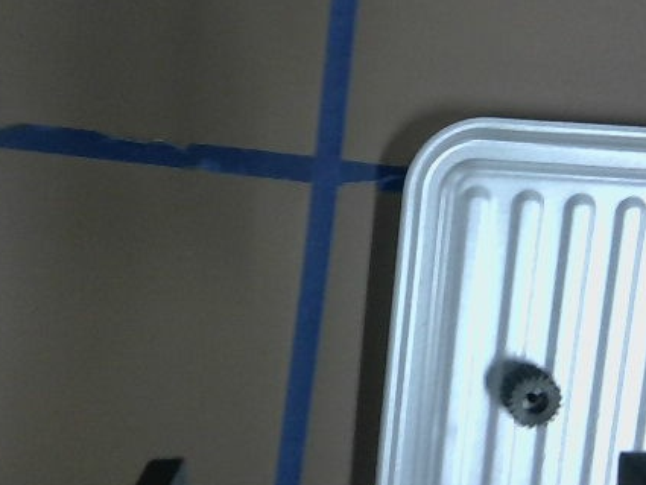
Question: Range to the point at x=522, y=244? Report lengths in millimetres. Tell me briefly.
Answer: I'd say 265 millimeters.

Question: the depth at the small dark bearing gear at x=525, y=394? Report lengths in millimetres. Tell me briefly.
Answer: 262 millimeters, roughly.

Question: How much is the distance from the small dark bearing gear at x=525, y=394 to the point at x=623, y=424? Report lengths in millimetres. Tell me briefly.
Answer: My estimate is 48 millimeters.

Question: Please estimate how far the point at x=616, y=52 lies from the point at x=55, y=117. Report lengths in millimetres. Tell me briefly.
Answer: 207 millimeters or so.

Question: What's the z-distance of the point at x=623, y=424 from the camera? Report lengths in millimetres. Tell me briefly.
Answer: About 277 millimeters from the camera.

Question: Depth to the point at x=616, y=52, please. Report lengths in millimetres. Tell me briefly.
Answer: It's roughly 257 millimeters from the lens.

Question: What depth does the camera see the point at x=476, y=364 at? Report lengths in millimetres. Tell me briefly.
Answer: The depth is 272 millimeters.

